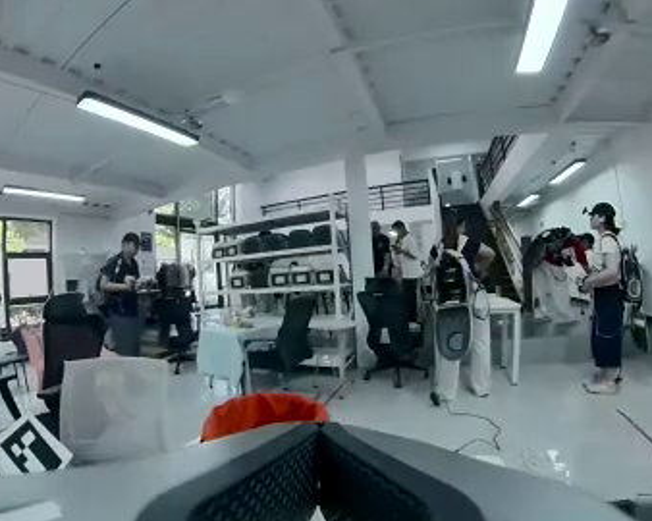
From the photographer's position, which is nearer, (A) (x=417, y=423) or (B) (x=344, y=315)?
(A) (x=417, y=423)

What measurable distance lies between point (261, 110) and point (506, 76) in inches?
99.21

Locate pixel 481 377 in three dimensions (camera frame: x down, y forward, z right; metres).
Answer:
(1.007, 2.276, 1.367)

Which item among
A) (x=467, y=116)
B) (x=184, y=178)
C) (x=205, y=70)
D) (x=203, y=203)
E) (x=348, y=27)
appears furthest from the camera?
(x=203, y=203)

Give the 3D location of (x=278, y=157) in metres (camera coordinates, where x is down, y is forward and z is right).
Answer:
(-1.469, 4.024, -0.664)

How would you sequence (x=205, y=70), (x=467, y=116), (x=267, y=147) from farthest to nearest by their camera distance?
(x=267, y=147) → (x=467, y=116) → (x=205, y=70)

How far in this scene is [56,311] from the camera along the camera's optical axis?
50.95 inches

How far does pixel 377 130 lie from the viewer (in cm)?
321.4

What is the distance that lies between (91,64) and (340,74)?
83.74 inches

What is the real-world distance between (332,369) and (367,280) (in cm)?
124.0

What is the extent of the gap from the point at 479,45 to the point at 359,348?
327.9 centimetres

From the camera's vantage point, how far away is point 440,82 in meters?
2.559

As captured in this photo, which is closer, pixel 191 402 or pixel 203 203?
pixel 191 402

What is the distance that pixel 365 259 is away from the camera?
356.3 centimetres

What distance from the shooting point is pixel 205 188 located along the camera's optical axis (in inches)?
177.47

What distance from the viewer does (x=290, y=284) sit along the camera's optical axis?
11.553 ft

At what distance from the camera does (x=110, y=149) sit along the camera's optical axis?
10.371 feet

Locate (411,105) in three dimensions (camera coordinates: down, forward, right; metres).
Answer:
(-1.733, 3.013, 0.953)

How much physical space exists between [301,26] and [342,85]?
34.38 inches

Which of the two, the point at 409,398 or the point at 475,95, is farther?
the point at 475,95

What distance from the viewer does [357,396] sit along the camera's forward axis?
8.456ft

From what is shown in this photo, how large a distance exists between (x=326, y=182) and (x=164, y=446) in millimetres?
4779

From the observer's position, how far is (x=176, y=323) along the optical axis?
13.019 feet
